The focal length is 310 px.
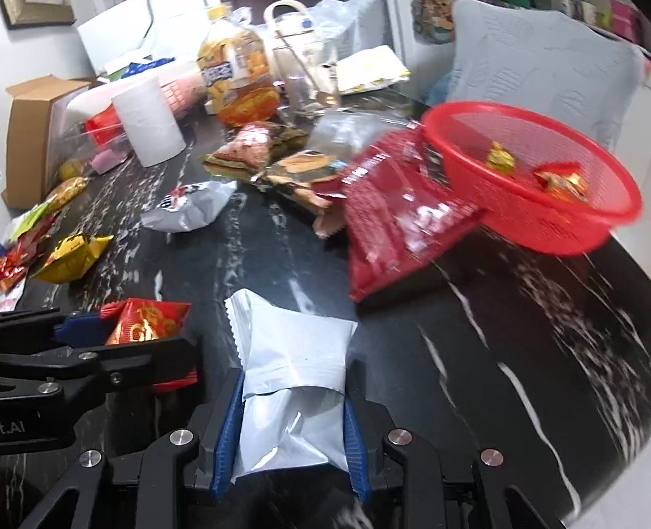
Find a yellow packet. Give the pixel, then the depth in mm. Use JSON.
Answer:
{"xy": [71, 256], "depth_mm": 207}

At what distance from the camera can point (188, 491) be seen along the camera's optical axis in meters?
0.055

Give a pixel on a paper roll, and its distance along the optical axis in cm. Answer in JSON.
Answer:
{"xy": [150, 121], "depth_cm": 35.2}

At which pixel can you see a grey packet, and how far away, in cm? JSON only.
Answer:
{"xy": [190, 205], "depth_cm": 22.4}

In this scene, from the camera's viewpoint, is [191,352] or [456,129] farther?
[456,129]

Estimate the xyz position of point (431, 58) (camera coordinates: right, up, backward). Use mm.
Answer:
(729, 1361, -1645)

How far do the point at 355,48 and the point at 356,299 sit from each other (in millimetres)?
683

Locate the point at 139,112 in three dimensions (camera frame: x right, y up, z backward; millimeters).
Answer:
(-245, 217, -337)

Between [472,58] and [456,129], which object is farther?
[472,58]

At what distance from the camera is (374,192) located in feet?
0.517

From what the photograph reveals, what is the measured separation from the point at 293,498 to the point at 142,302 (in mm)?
114

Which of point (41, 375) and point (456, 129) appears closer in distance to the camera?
point (41, 375)

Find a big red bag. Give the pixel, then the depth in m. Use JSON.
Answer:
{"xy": [398, 223], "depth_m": 0.158}

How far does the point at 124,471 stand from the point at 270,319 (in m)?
0.070

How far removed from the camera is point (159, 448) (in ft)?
0.202

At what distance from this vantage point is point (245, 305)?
0.115 metres

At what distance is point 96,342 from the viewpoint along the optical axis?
0.125m

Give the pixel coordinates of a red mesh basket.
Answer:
[530, 209]

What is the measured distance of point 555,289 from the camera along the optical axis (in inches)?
6.17

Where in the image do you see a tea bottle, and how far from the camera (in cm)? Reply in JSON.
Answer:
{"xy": [237, 78], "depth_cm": 36.2}

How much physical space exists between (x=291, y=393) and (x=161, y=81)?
25.63 inches

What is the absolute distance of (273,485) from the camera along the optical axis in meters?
0.107

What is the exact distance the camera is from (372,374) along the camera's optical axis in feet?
0.461
